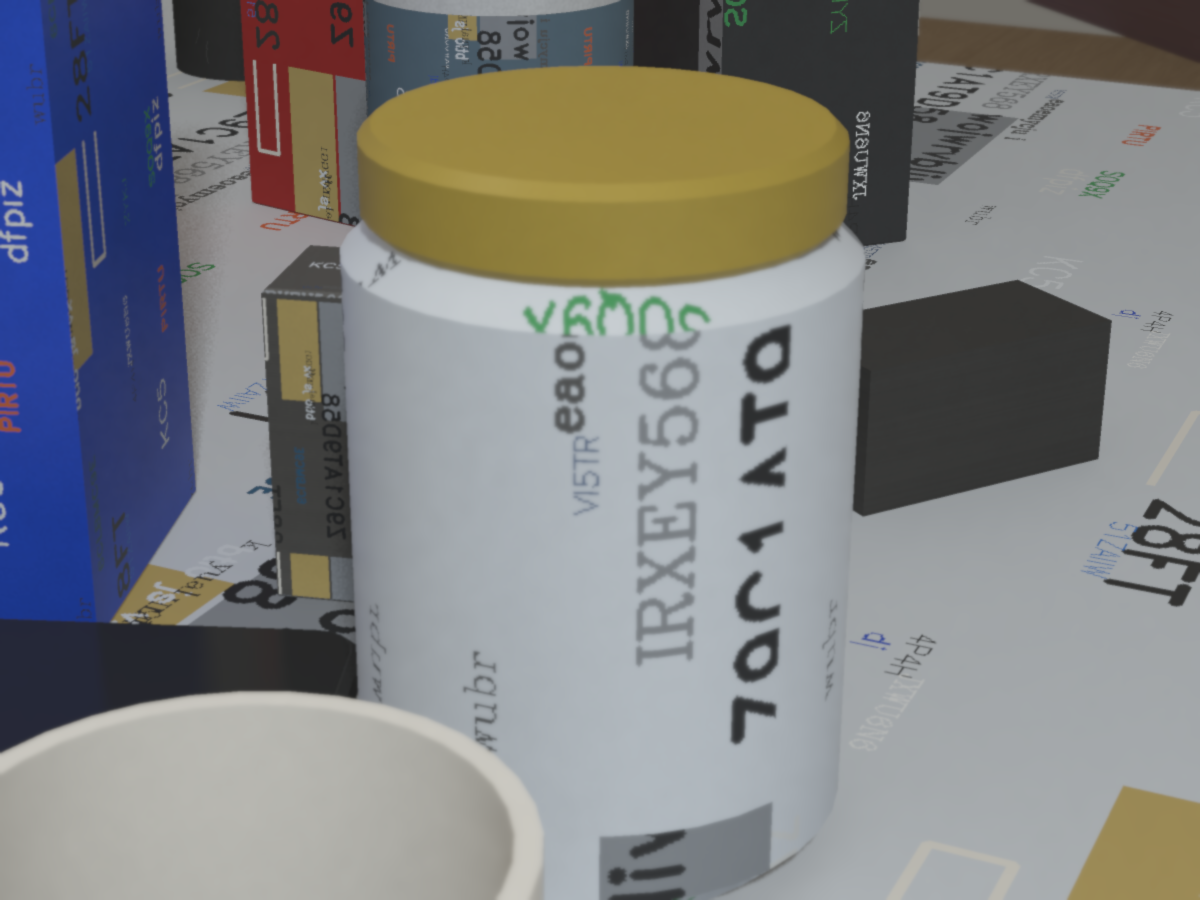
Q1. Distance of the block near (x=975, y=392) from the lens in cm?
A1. 49.9 centimetres

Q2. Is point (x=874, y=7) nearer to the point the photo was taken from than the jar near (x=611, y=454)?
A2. No

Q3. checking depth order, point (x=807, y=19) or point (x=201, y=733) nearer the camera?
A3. Point (x=201, y=733)

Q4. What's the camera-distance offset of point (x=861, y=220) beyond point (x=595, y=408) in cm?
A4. 35.5 centimetres

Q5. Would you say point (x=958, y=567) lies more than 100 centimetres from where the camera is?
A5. No

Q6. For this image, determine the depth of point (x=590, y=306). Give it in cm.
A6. 31.3 centimetres

